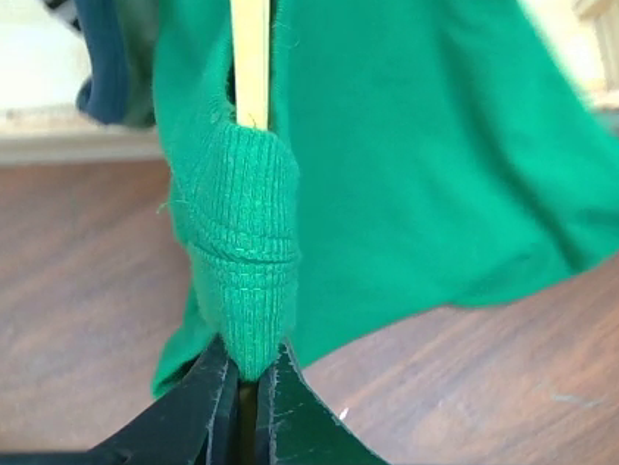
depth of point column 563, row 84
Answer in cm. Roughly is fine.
33 cm

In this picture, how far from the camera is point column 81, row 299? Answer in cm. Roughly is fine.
37 cm

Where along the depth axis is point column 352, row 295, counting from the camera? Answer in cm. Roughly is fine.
37 cm

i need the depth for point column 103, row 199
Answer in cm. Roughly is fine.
38 cm

